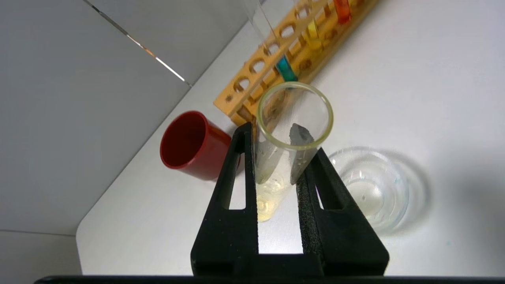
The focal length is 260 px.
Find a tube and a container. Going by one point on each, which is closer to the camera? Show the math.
Tube: pixel (272, 185), depth ≈ 11.0 cm
Container: pixel (371, 189), depth ≈ 27.7 cm
Compare the depths: 11.0 < 27.7
Closer to the camera: tube
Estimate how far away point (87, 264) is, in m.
0.477
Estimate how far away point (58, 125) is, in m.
0.414
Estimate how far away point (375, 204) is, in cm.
26.9
